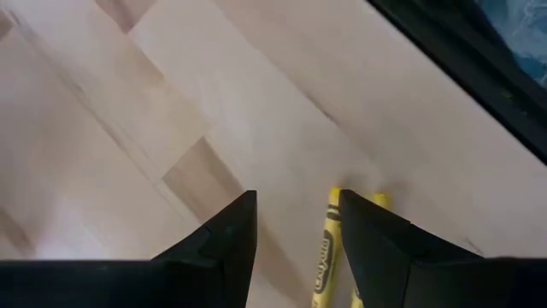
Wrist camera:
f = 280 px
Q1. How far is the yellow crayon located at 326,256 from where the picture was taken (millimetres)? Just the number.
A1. 125

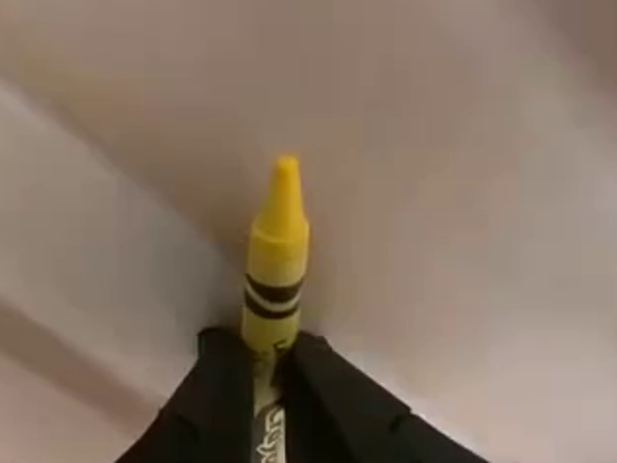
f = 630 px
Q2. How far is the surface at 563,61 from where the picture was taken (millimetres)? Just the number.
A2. 84

